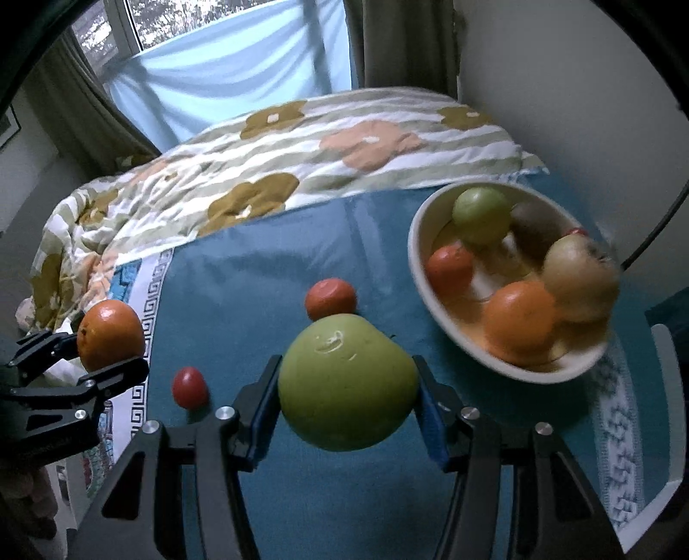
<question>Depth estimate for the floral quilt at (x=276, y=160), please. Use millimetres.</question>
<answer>666 millimetres</answer>
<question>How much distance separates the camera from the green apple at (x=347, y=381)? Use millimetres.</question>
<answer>80 millimetres</answer>
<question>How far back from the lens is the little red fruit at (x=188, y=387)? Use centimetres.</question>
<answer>16.7 centimetres</answer>
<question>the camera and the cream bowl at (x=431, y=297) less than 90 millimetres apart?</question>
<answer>nope</answer>
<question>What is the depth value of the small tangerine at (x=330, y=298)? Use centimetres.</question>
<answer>18.1 centimetres</answer>
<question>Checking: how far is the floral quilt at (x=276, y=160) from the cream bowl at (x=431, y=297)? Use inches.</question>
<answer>26.8 inches</answer>
